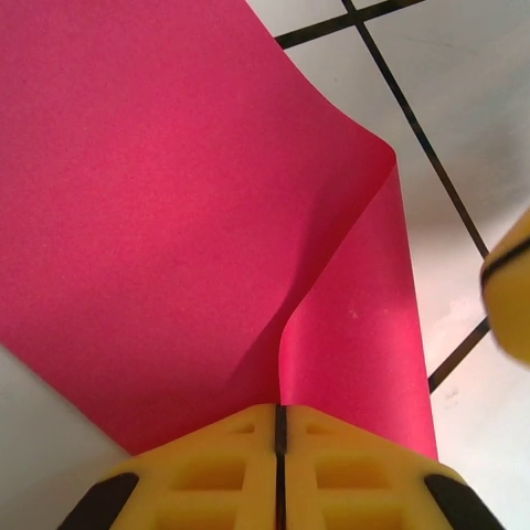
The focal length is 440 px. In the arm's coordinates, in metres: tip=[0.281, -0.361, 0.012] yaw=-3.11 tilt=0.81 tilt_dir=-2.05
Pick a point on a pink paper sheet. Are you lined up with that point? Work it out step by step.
Pink paper sheet: pixel (146, 192)
Where the gripper would land if lowered vertically: (273, 424)
Error right in the image ≈ -0.030 m
Error up in the image ≈ 0.049 m
Image right, in the arm's axes = (cos(yaw), sin(yaw)) = (cos(-3.11), sin(-3.11)) = (-1.000, -0.032)
Image up, in the arm's axes = (-sin(yaw), cos(yaw)) = (0.032, -1.000)
Move = error right × image right + error up × image up = -0.030 × (-1.000, -0.032) + 0.049 × (0.032, -1.000) = (0.032, -0.048) m
New position = tip + move = (0.281, -0.361) + (0.032, -0.048) = (0.313, -0.409) m
Distance to move = √(0.032² + (-0.048)²) = 0.058 m
Lined up (within 0.02 m)? 0.058 ≥ 0.02, so no
